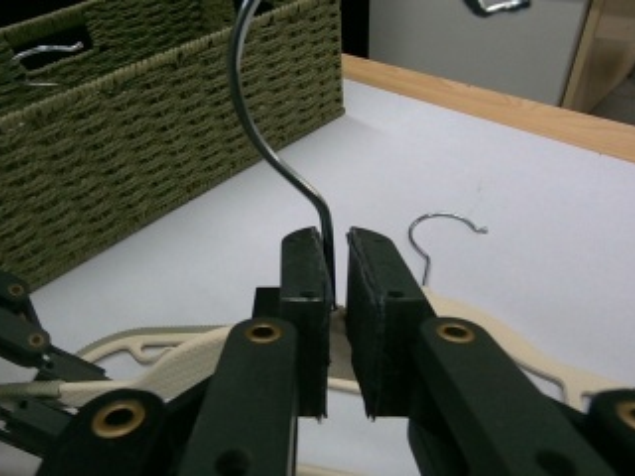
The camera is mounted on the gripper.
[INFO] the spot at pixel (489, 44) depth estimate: 137.1 centimetres
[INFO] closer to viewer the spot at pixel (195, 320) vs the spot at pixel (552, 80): The spot at pixel (195, 320)
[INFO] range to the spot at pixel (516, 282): 26.9 centimetres
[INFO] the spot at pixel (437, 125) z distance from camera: 41.0 centimetres
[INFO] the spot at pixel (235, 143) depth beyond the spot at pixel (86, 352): 11.4 centimetres
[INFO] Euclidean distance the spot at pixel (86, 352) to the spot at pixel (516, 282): 26.7 centimetres
